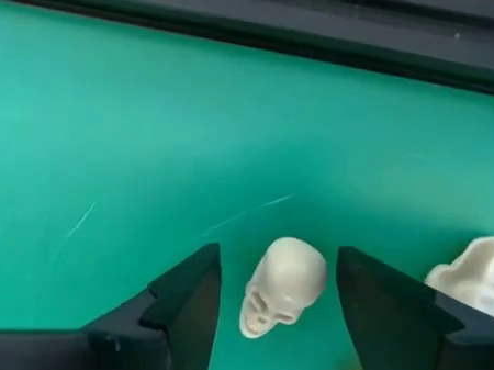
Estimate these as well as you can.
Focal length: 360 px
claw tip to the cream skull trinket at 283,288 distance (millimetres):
8
